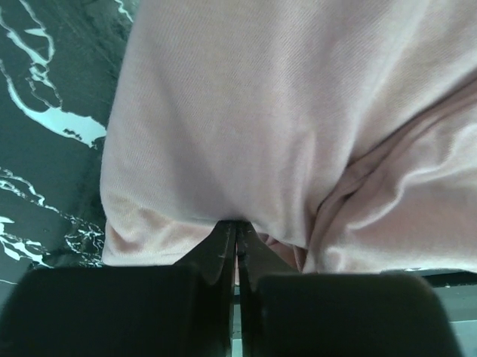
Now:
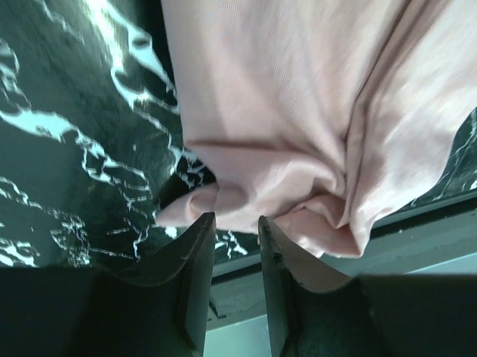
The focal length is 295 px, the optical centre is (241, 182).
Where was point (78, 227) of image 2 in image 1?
[95, 235]
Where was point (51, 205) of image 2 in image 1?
[69, 210]
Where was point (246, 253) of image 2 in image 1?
hidden
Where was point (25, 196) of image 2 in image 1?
[41, 198]
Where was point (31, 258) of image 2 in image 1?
[40, 256]
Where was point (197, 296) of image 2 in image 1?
on the gripper
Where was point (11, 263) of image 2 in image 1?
[18, 258]
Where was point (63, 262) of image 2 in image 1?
[73, 264]
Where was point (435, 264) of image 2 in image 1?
[470, 320]
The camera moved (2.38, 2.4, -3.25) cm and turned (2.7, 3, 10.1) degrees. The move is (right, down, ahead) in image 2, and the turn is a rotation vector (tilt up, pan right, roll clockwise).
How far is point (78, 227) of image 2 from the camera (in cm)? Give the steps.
In image 1: (95, 235)
Lens distortion: small
With the camera's turn undone = (95, 235) rotated by (-2.7, -3, -10.1) degrees = (87, 278)
Disparity in y = 278 - 227 = 51 px
Pixels from centre = 278 - 182 = 96 px
Depth = (focal length * move down - pixels from centre * move ahead) / disparity = (295 * 2.4 - 96 * (-3.25)) / 51 = (708 - (-312)) / 51 = 1020 / 51 = 20.0 cm
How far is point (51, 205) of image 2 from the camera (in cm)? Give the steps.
In image 1: (69, 210)
Lens distortion: small
With the camera's turn undone = (69, 210) rotated by (-2.7, -3, -10.1) degrees = (55, 258)
Disparity in y = 258 - 205 = 53 px
Pixels from centre = 258 - 182 = 76 px
Depth = (focal length * move down - pixels from centre * move ahead) / disparity = (295 * 2.4 - 76 * (-3.25)) / 53 = (708 - (-247)) / 53 = 955 / 53 = 18.0 cm
